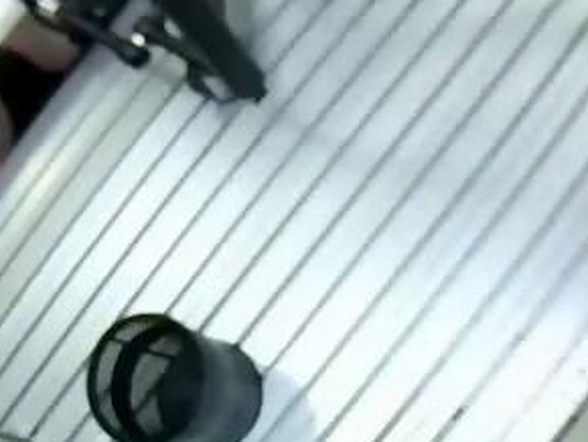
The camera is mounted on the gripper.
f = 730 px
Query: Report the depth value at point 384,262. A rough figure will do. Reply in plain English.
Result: Roughly 506 mm from the viewpoint.
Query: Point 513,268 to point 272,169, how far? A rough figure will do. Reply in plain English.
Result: Around 190 mm.
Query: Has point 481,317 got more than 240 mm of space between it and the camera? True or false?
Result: true
